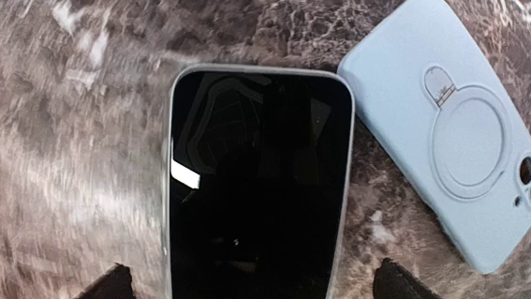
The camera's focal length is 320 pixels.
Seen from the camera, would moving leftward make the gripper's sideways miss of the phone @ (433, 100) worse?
yes
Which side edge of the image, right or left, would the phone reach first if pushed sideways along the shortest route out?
right
